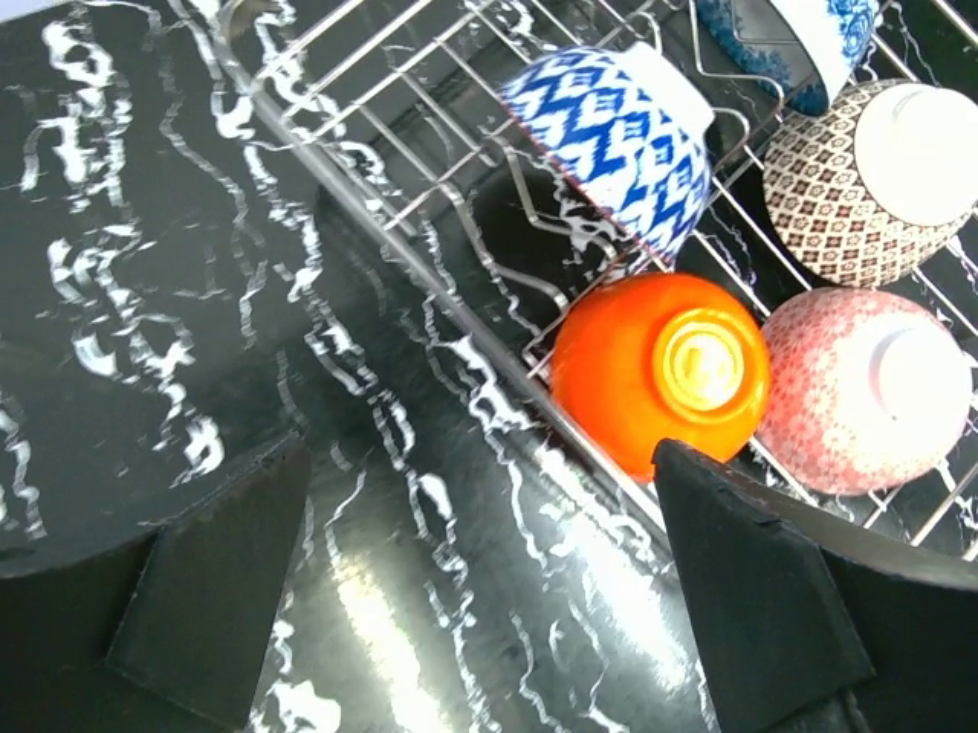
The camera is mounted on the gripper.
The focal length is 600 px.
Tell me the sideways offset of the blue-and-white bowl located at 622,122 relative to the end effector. My estimate is 52mm right.
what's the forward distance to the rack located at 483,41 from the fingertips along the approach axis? That'd be 305mm.
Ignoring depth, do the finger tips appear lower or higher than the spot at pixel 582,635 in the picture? In the picture, the finger tips appear higher than the spot at pixel 582,635.
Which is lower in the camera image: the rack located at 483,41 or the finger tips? In the camera image, the finger tips appear lower than the rack located at 483,41.
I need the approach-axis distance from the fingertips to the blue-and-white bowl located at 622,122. About 143mm, forward only.
